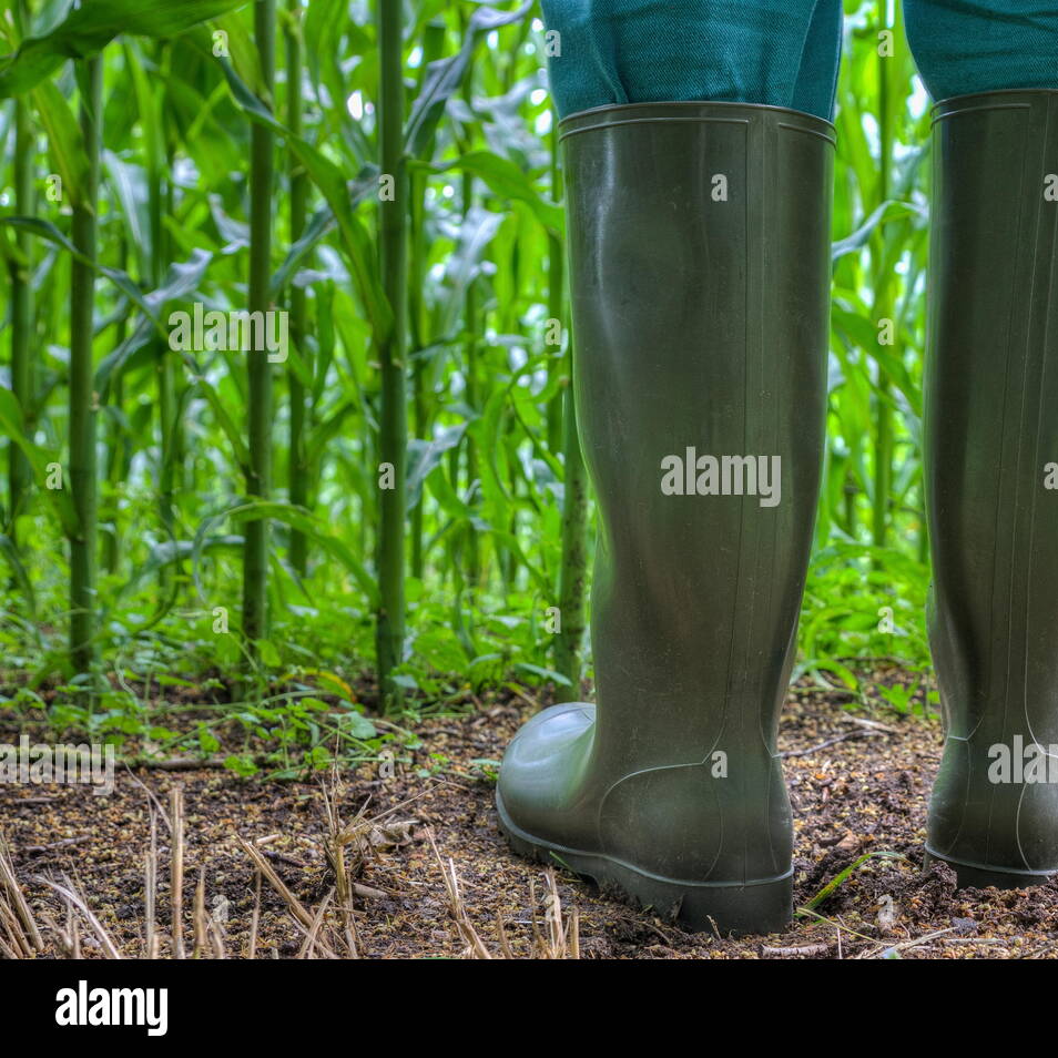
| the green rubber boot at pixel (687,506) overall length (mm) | 400 |
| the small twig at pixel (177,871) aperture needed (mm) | 5 |
